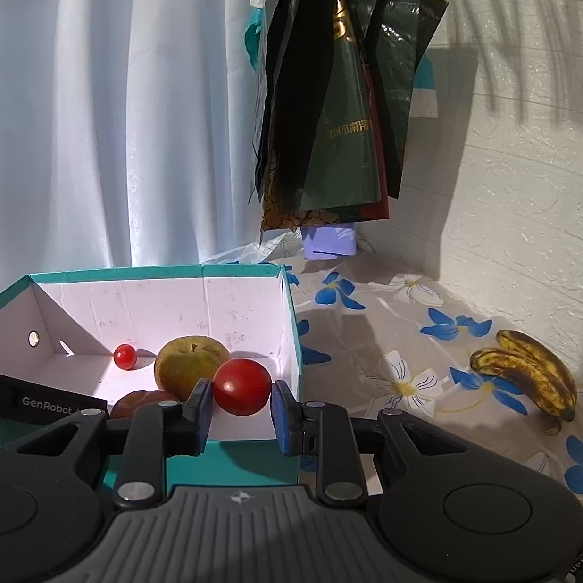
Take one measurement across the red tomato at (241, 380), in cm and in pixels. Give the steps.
Actual size ≈ 2.2 cm
Opposite edges: (240, 415), (242, 359)
Size in the image = √((242 − 240)² + (415 − 359)²) = 56 px
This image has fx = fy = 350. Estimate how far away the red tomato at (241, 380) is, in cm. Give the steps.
Depth = focal length × actual size / size in the image = 350 × 2.2 / 56 = 13.8 cm
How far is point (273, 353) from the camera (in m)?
0.375
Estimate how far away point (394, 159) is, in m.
0.346
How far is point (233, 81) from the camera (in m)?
0.482
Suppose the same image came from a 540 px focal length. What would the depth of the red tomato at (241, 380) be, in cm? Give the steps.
Depth = focal length × actual size / size in the image = 540 × 2.2 / 56 = 21.2 cm
